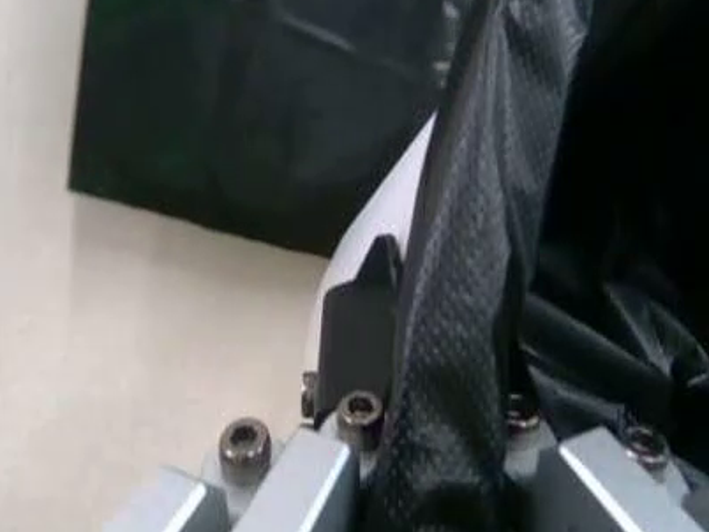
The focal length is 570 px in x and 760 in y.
distance point (27, 169) and point (290, 302)
[m] Just the number.
0.202
distance point (16, 430) and point (60, 252)
[m] Just the number.
0.115
distance point (113, 173) and point (170, 210)
[m] Just the number.
0.039
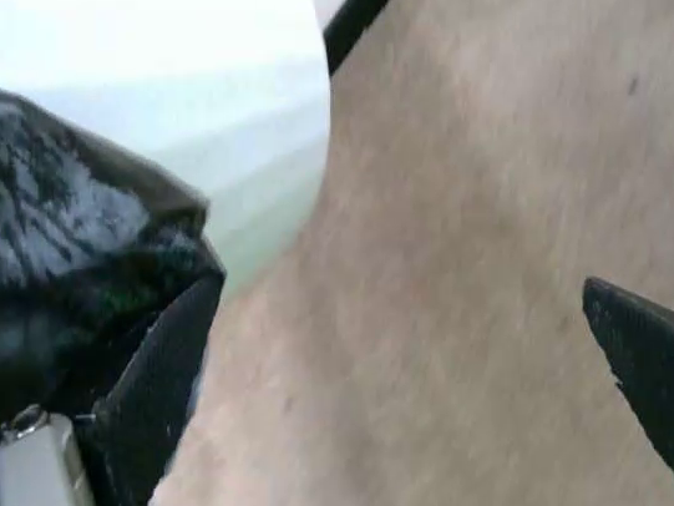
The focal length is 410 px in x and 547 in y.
distance point (582, 444) and point (667, 205)
[m] Just the number.
0.183
distance point (475, 344) and point (403, 173)
[m] Just the number.
0.198
distance point (474, 464) and point (429, 425)
[m] Just the number.
0.059
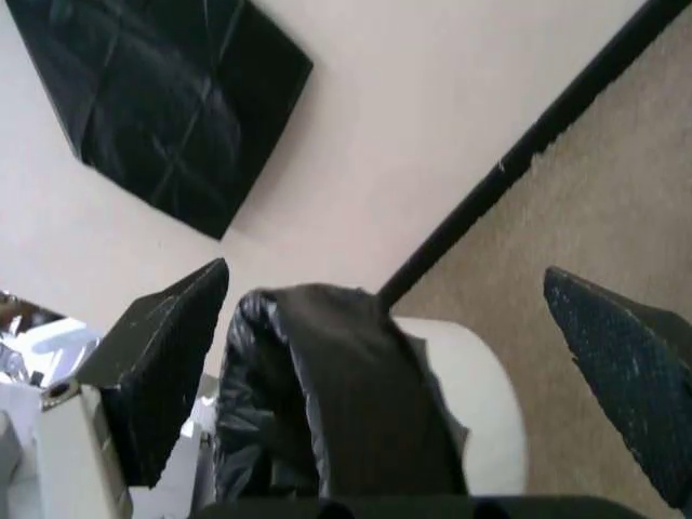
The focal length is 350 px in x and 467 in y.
distance point (173, 497) and point (376, 204)
[m] Just the number.
1.172
distance point (117, 135) and point (643, 133)
[m] Just the number.
0.775
distance point (338, 265) and point (98, 310)
[m] Just the number.
0.541
